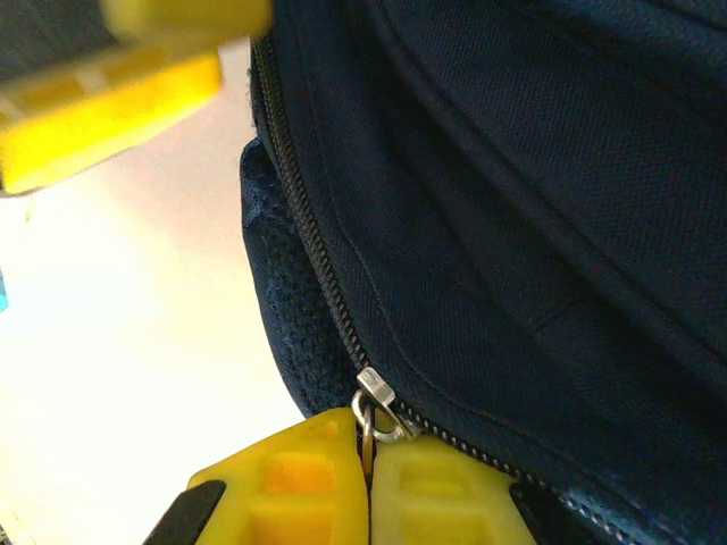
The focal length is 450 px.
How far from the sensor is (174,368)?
0.219 m

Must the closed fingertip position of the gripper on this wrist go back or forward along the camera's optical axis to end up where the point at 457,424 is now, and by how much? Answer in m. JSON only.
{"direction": "back", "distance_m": 0.022}

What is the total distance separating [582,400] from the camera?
79 millimetres

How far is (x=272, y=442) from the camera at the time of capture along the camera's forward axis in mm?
75

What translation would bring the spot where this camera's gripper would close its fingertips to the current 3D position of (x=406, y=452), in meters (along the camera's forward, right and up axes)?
(-0.022, 0.006, 0.004)

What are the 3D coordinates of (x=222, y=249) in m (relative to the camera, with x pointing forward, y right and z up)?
(0.201, -0.063, 0.011)

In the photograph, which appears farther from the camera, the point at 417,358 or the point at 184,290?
the point at 184,290

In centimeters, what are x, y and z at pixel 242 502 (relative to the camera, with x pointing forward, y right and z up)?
(5.9, -1.6, -3.1)

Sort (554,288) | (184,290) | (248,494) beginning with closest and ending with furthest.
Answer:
1. (248,494)
2. (554,288)
3. (184,290)

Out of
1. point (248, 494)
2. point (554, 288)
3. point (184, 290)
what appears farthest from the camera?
point (184, 290)

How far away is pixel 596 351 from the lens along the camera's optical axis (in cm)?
8.1

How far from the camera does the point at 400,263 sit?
8.9 cm

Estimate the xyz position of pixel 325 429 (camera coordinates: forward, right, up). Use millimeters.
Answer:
(80, -6, -28)

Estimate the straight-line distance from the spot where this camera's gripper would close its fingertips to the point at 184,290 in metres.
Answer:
0.150

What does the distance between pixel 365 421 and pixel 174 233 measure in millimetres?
172

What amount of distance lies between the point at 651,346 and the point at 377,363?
0.157 feet

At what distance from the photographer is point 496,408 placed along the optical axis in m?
0.074

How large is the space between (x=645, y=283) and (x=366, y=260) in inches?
1.94

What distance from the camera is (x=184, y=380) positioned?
0.215 meters

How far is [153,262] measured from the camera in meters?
0.226

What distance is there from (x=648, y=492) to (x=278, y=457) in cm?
5.4

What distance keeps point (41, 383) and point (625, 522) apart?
12.95 inches

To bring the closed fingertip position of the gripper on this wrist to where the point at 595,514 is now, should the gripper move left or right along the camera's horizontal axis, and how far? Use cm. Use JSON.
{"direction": "right", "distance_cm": 3.1}

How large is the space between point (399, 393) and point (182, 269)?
168 millimetres

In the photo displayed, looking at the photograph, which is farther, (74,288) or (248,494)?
(74,288)

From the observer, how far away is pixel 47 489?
275 millimetres

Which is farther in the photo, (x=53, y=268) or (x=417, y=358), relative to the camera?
(x=53, y=268)
